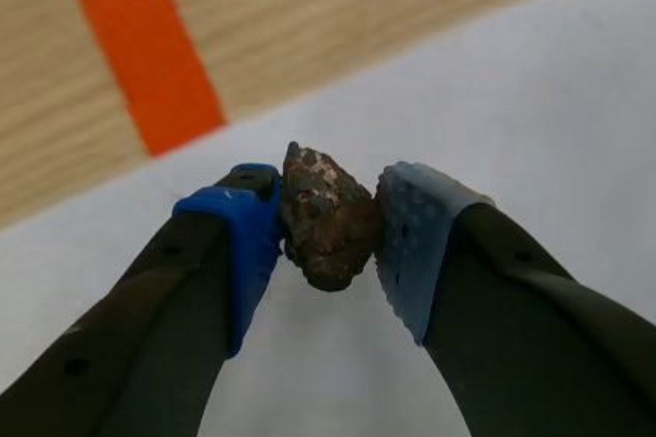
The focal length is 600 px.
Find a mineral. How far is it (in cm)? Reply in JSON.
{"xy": [328, 220], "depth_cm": 13.6}
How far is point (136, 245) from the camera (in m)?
0.141
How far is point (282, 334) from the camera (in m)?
0.144
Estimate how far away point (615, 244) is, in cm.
14.1
